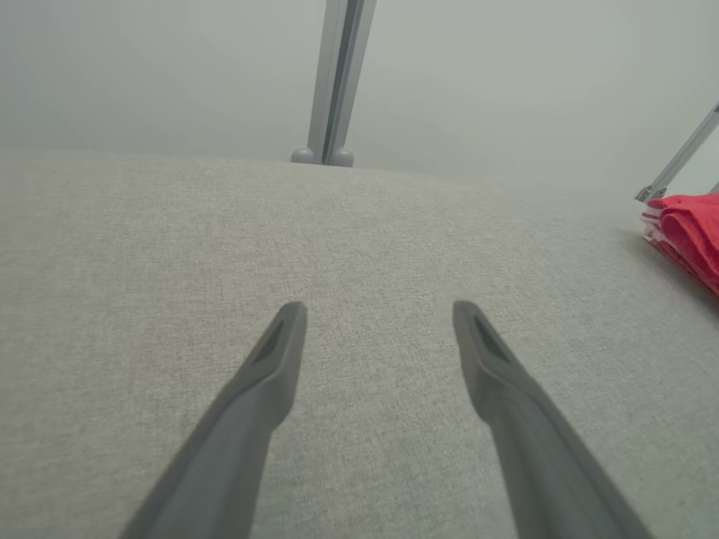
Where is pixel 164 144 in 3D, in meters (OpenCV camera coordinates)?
(-0.286, -0.183, 0.552)

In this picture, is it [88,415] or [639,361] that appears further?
[639,361]

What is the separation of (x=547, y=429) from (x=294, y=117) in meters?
0.602

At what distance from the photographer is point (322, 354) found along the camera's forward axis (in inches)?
7.13

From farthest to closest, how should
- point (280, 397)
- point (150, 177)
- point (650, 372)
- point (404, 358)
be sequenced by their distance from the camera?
point (150, 177), point (650, 372), point (404, 358), point (280, 397)

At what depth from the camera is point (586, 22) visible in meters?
0.591

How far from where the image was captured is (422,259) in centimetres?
25.3

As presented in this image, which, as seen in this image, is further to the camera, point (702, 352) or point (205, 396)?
point (702, 352)

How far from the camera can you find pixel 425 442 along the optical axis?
0.525 ft

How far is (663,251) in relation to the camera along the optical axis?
1.186ft

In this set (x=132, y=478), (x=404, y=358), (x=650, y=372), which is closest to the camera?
(x=132, y=478)

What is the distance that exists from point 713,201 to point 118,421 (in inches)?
18.92

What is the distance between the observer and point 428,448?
0.158 meters

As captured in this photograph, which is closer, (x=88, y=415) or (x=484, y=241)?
(x=88, y=415)

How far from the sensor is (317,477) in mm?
142

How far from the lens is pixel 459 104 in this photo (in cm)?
65.0

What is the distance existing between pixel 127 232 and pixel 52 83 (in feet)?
1.298

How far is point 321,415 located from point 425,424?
4.6 cm

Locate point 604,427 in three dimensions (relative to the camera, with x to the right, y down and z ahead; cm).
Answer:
(12.8, 8.3, 18.6)

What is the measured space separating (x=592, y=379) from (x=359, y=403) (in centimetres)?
14.2

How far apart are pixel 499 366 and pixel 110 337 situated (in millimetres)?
164

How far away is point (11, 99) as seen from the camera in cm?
45.1

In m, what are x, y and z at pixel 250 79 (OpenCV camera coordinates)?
(-0.154, -0.268, 0.523)
